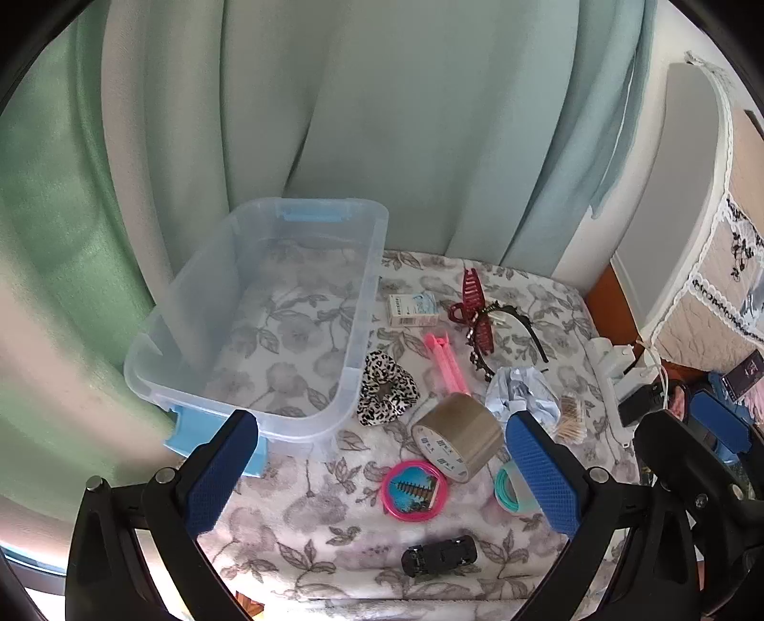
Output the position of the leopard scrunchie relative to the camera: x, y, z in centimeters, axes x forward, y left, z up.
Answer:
33.9, -0.8, -7.2
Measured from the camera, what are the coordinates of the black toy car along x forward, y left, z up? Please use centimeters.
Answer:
21.3, -5.7, -21.8
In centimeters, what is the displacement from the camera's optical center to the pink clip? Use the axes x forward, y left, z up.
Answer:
36.4, -8.4, -4.5
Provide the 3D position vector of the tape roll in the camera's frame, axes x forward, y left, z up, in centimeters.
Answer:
24.3, -7.2, -9.8
